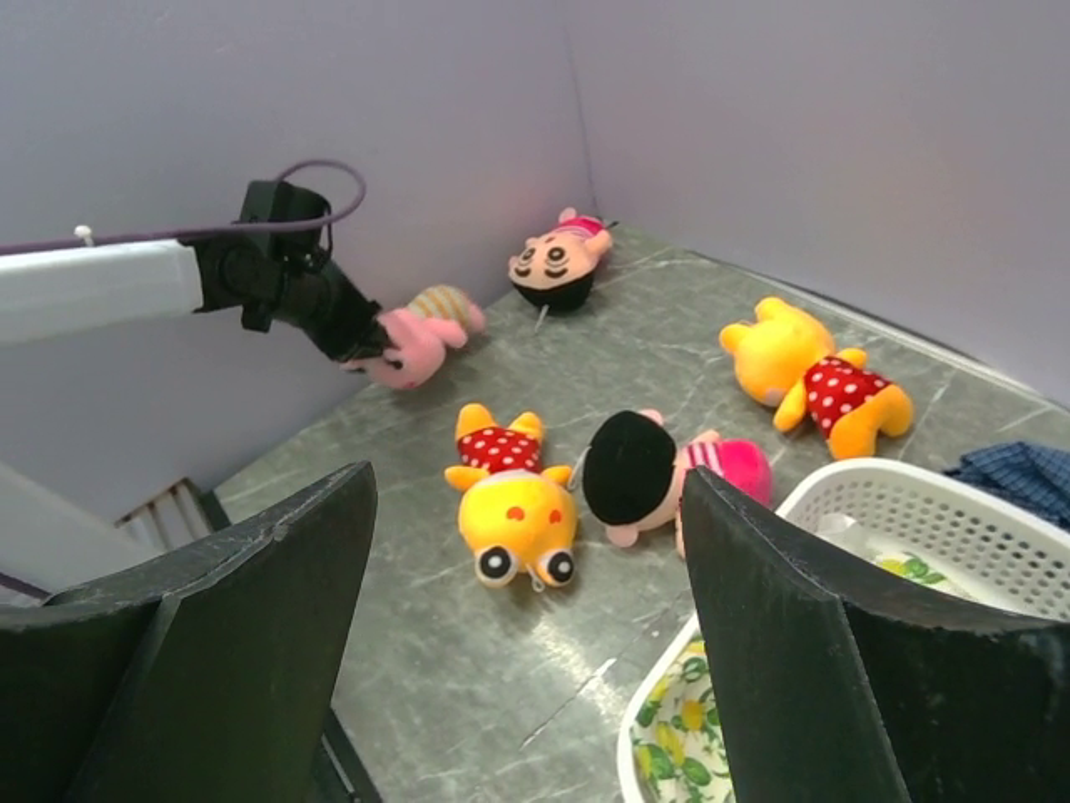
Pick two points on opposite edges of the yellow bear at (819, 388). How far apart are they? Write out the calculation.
Physical size ≈ 17.6 cm
Edges: (750, 323), (875, 442)
Size in pixels = √((875 - 750)² + (442 - 323)²) = 173 px
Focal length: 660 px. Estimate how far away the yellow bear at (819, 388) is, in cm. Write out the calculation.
Distance = focal length · physical size / size in pixels = 660 · 17.6 / 173 = 67.1 cm
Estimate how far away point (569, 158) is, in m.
0.984
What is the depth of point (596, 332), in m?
0.874
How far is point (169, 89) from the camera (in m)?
0.625
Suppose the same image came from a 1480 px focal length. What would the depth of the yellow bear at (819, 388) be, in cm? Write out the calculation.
Distance = focal length · physical size / size in pixels = 1480 · 17.6 / 173 = 150.6 cm
